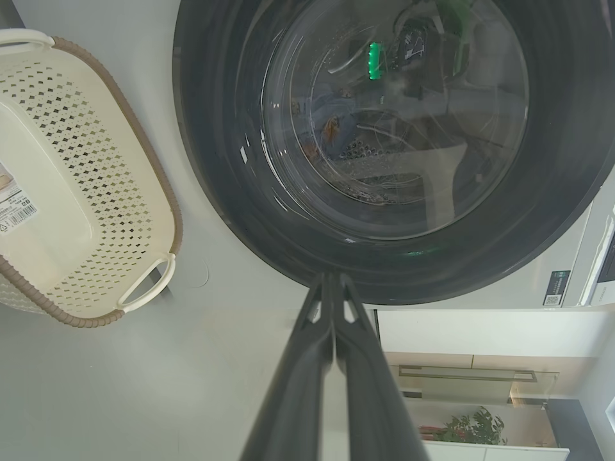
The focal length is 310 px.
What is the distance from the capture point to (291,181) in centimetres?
44.2

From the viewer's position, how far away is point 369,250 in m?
0.444

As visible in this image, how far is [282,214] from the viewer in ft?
1.425

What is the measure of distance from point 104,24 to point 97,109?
0.098m

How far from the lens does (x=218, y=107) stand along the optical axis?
0.372 metres

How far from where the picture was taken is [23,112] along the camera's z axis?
0.397m

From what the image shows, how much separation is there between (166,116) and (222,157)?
0.097 meters

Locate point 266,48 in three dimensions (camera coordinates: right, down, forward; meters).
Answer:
(-0.046, -0.205, 0.364)

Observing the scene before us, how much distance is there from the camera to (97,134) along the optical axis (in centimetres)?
42.5

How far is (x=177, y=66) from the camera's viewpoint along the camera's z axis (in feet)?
1.142

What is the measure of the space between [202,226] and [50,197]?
0.199 metres

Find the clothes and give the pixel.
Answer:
(332, 130)

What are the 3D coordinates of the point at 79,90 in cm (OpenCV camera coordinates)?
(-27.7, -17.0, 39.5)

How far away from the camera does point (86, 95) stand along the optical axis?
1.307 ft

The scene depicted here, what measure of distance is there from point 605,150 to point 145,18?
503mm
